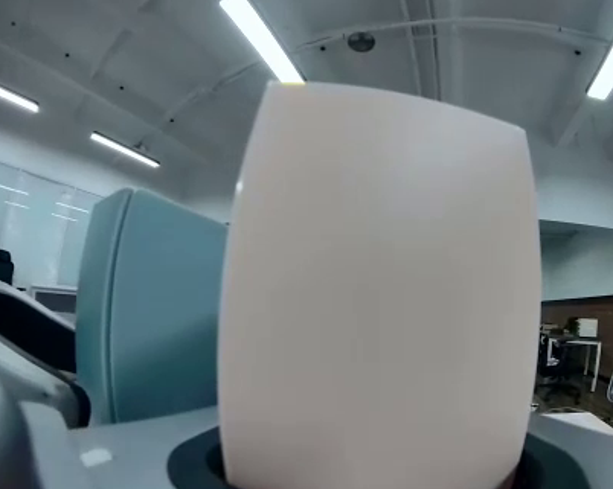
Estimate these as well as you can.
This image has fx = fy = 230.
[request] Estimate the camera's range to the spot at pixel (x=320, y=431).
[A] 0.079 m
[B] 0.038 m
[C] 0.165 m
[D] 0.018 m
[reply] B
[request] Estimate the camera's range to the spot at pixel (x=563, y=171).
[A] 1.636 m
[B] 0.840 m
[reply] A
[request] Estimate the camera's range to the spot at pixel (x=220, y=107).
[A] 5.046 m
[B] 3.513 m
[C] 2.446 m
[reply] B
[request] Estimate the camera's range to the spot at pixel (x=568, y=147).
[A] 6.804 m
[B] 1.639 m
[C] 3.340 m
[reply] B
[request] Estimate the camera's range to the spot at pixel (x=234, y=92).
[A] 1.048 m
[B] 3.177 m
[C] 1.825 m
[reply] B
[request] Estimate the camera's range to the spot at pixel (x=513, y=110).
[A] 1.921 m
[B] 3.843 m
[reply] A
